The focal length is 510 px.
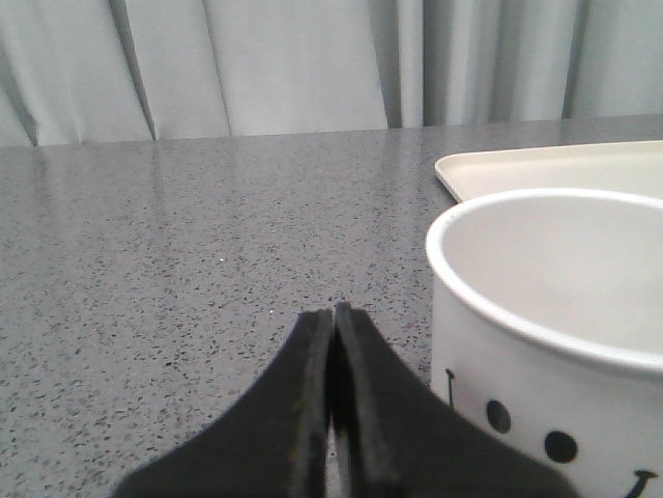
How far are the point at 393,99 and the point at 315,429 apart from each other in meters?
0.569

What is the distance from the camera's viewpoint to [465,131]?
0.581 metres

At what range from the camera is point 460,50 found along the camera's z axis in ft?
1.928

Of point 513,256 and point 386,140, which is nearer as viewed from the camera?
point 513,256

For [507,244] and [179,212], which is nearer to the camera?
[507,244]

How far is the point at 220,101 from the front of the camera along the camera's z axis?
580 mm

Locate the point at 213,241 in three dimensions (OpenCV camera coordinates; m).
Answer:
(-0.081, 0.010, 0.346)

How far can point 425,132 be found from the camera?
1.912 feet

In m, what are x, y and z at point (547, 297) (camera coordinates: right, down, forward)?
(0.075, 0.025, 0.178)

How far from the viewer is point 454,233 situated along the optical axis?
157mm

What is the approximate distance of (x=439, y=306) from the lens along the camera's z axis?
130mm

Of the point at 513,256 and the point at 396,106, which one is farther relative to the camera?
the point at 396,106

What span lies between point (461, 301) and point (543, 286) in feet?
0.254

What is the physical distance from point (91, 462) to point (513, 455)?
17.2 centimetres

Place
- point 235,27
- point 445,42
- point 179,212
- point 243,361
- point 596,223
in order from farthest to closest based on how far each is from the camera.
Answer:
point 445,42
point 235,27
point 179,212
point 243,361
point 596,223

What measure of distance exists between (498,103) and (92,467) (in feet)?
1.941

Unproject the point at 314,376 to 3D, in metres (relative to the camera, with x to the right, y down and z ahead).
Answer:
(-0.003, 0.026, 0.087)

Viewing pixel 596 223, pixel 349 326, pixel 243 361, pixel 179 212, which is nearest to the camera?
pixel 349 326

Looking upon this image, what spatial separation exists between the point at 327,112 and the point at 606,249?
45.8cm

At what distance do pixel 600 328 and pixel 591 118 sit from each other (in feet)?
1.690

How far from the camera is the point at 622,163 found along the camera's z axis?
1.467ft

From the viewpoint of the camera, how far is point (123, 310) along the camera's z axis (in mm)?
273

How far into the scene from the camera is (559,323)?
0.177m
